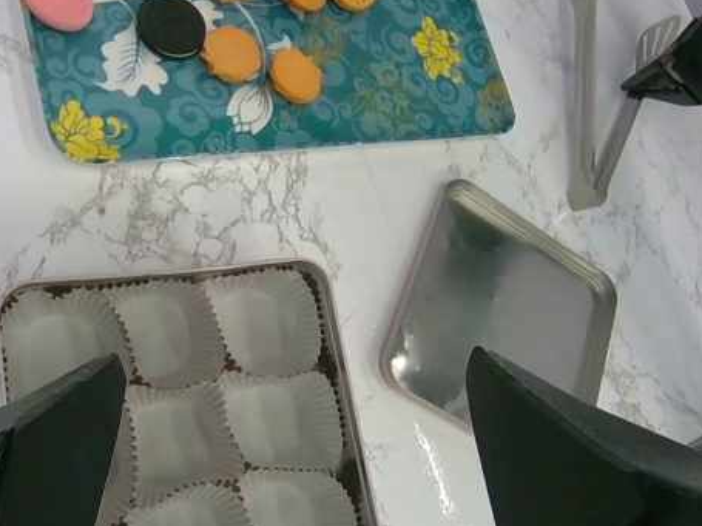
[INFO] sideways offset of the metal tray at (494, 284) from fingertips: 16 cm to the right
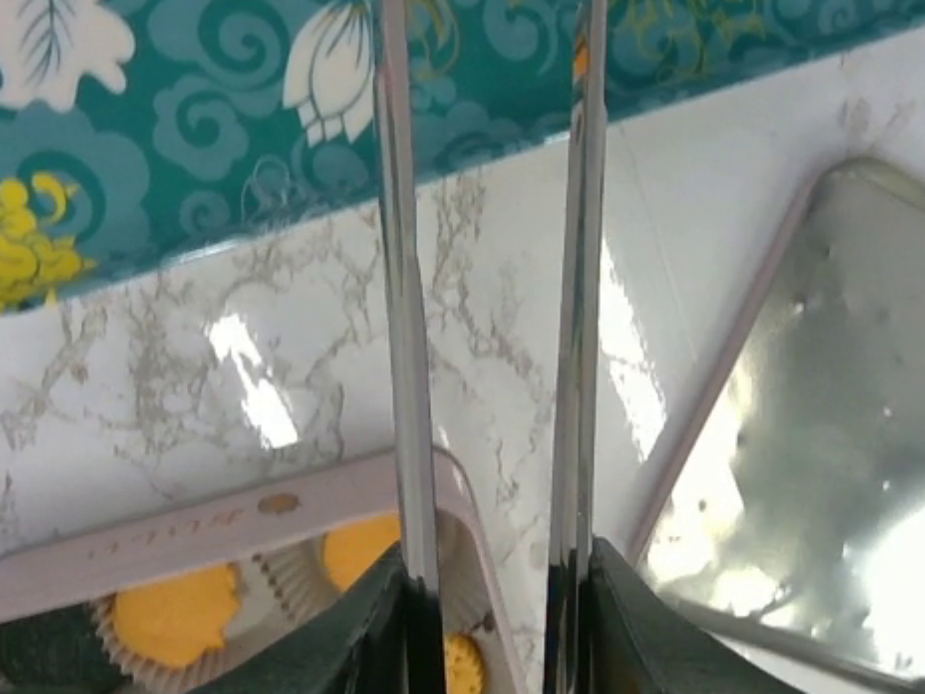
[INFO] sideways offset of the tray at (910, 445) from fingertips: 16 cm to the right
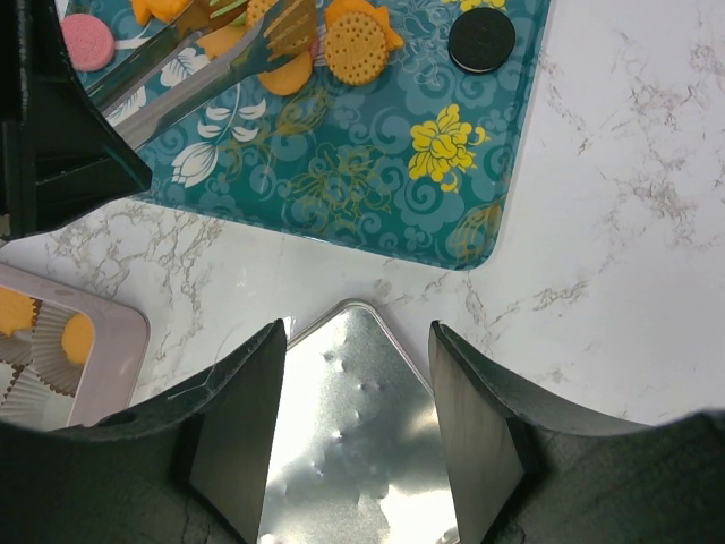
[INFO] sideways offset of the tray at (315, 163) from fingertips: 3 cm to the left
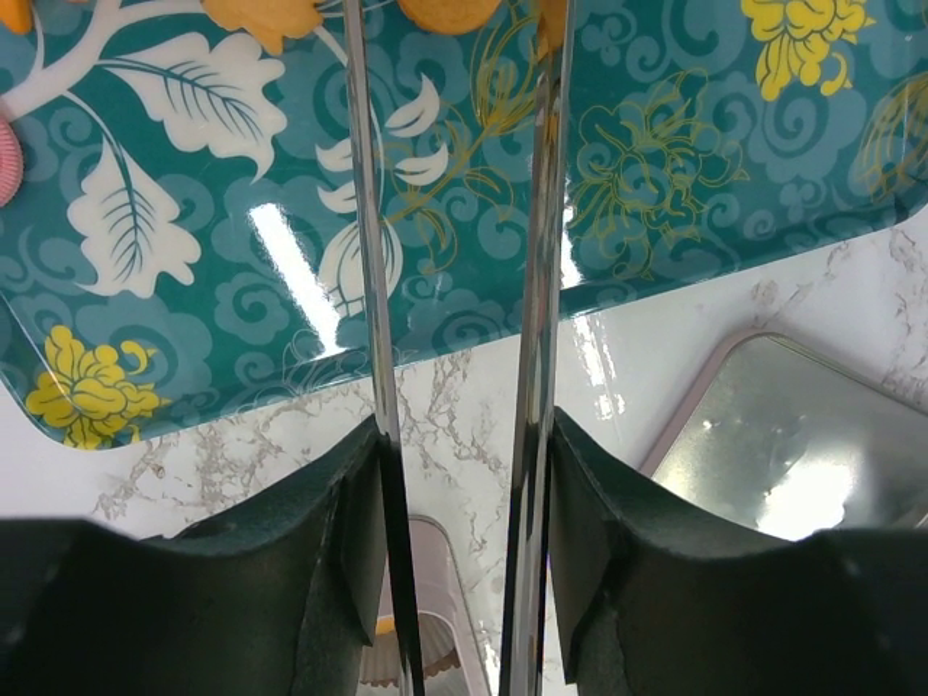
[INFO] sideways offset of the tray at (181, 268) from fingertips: 11 cm to the left
